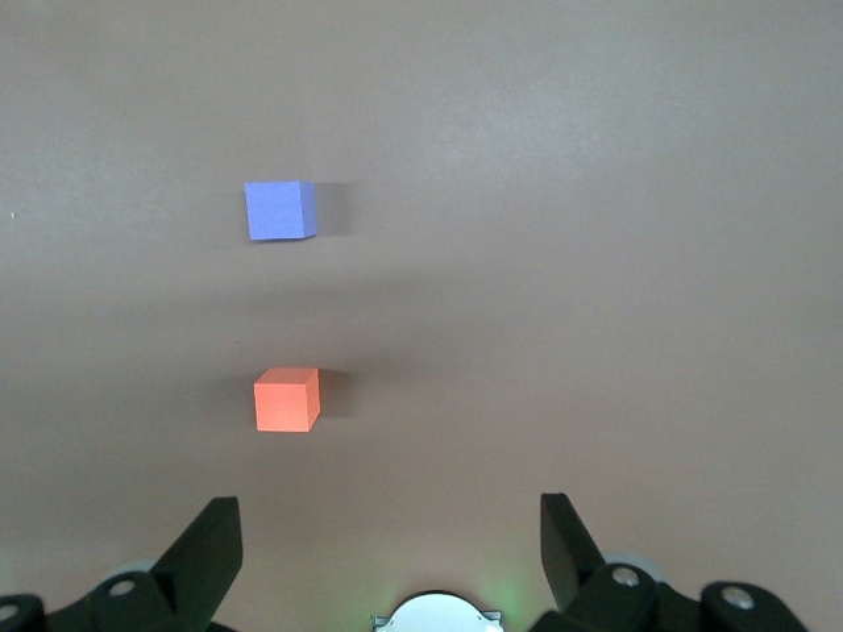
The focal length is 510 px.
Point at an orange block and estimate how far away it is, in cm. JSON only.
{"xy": [286, 400], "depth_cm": 59.7}
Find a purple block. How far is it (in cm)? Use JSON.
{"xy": [279, 212], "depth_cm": 54.2}
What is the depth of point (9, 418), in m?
0.685
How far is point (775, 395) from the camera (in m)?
0.636
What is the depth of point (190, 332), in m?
0.646
